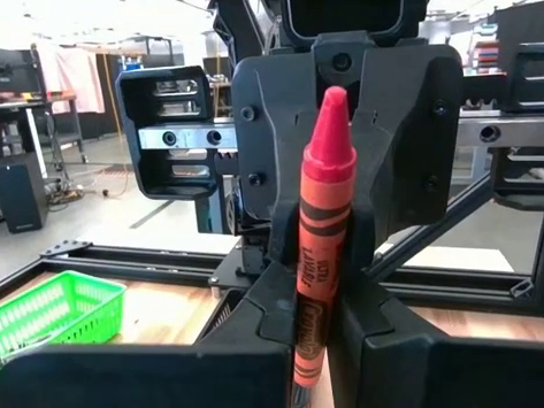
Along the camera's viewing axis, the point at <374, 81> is 4.4 inches out.
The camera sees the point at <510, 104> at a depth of 5.2 inches.
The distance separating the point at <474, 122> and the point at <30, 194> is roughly 141.8 inches.
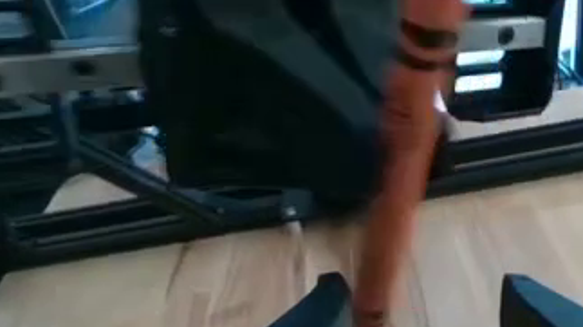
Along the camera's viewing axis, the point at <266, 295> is 20.5 inches out.
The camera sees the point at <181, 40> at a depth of 5.5 inches.
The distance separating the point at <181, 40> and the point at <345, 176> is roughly 2.3 inches.
